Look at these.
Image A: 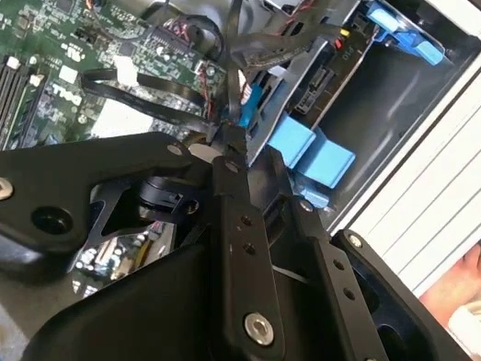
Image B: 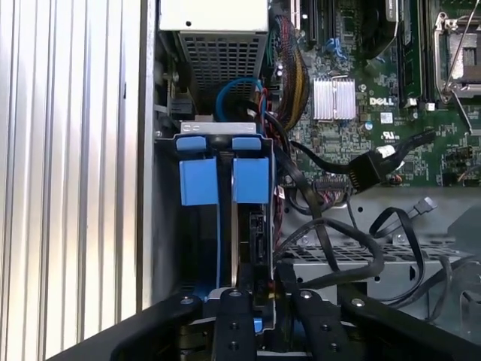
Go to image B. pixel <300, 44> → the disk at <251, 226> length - 23.1 centimeters.
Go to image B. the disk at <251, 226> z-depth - 17.7 centimeters.
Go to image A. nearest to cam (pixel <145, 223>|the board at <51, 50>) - Pixel <145, 223>.
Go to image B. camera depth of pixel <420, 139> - 30.9 centimeters.
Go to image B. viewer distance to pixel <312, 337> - 8.1 centimeters.
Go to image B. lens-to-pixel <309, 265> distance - 22.8 centimeters.
